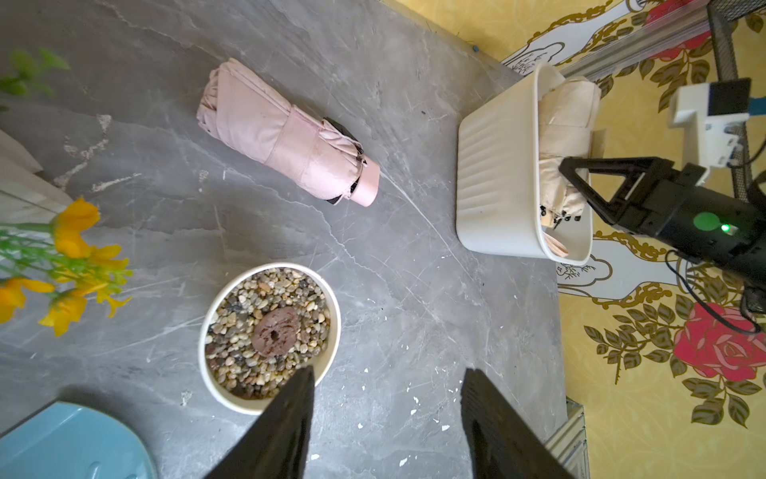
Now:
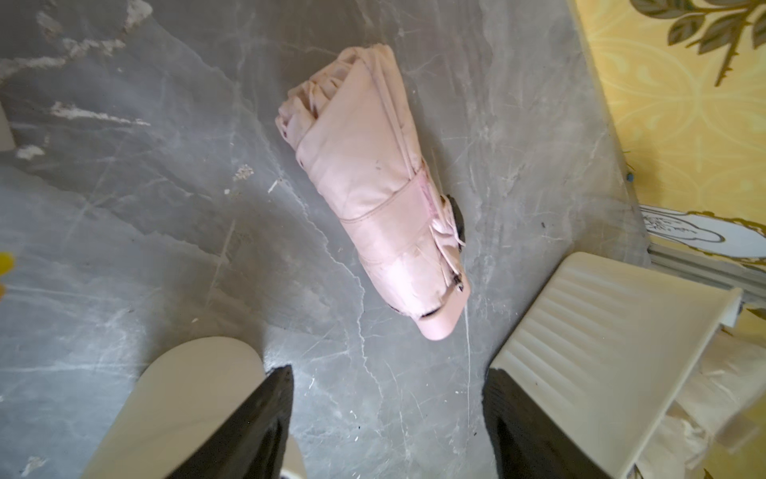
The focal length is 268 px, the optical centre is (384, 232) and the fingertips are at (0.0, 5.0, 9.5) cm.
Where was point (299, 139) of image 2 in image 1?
[214, 124]
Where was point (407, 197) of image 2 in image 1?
[292, 125]
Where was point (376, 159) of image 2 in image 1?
[260, 112]
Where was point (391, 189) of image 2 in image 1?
[279, 125]
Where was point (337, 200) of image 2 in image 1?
[255, 148]
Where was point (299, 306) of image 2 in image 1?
[285, 240]
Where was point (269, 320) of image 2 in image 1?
[271, 256]
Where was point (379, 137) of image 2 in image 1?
[254, 100]
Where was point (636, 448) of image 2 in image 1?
[533, 192]
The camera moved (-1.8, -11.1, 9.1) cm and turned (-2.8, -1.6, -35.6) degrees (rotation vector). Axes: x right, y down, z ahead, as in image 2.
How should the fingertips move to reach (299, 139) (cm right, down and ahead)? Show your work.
In image 1: (214, 124)
Lens distortion: small
Corrected for the turn = (214, 124) rotated by (2.8, 1.6, 35.6) degrees = (318, 32)
Disparity in y = 32 - 139 = -107 px
Pixels from centre = 32 - 232 = -200 px
Depth = (focal length * move down - pixels from centre * move ahead) / disparity = (268 * (-11.1) - (-200) * 9.1) / (-107) = (-2974.8 - (-1820)) / (-107) = -1154.8 / (-107) = 10.8 cm
Right of the camera: about -3.4 cm
Down from the camera: about -3.5 cm
Offset = (right, down, depth) - fingertips = (-3.4, -3.5, 10.8) - (0.0, 5.0, 9.5) = (-3.4, -8.5, 1.3) cm
Would the fingertips close on that exact spot? no
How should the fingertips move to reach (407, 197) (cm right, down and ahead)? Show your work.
In image 1: (292, 125)
Lens distortion: small
Corrected for the turn = (292, 125) rotated by (2.8, 1.6, 35.6) degrees = (382, 79)
Disparity in y = 79 - 197 = -118 px
Pixels from centre = 79 - 232 = -153 px
Depth = (focal length * move down - pixels from centre * move ahead) / disparity = (268 * (-11.1) - (-153) * 9.1) / (-118) = (-2974.8 - (-1392.3)) / (-118) = -1582.5 / (-118) = 13.4 cm
Right of the camera: about 1.1 cm
Down from the camera: about -1.6 cm
Offset = (right, down, depth) - fingertips = (1.1, -1.6, 13.4) - (0.0, 5.0, 9.5) = (1.1, -6.6, 3.9) cm
Would the fingertips close on that exact spot? no
